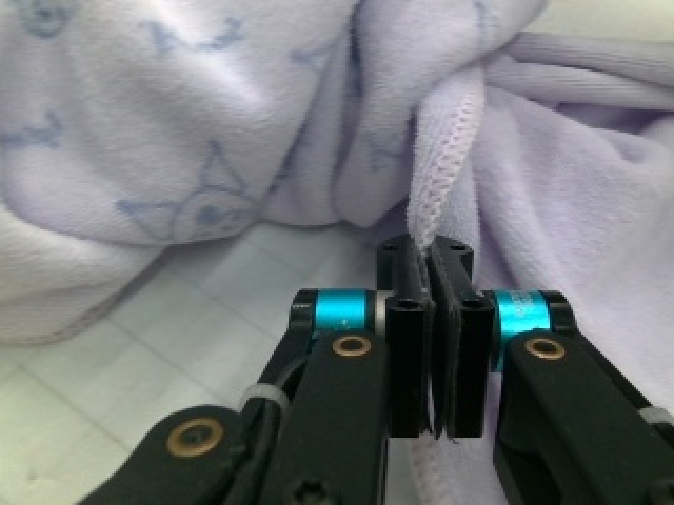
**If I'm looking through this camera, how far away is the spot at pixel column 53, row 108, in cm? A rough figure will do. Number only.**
10

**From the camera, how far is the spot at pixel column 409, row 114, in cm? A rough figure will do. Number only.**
10

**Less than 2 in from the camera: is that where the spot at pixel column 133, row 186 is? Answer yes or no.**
no

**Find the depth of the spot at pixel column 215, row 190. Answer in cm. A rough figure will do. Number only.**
11

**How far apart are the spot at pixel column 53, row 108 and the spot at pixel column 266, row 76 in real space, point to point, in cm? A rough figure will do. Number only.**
4

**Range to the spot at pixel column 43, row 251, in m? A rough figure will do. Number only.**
0.10

